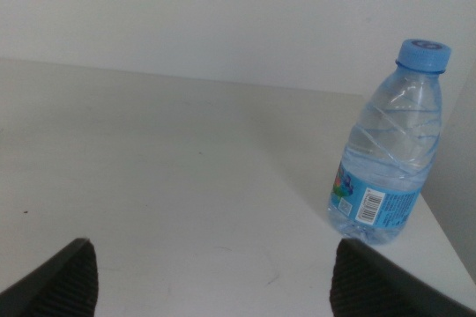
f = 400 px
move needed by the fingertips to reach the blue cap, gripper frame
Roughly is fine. 14 cm to the right, 4 cm up and 17 cm forward
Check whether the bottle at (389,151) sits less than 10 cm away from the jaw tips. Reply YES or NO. NO
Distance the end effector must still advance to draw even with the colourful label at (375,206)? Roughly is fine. Roughly 18 cm
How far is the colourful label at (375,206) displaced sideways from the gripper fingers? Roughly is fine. 13 cm to the right
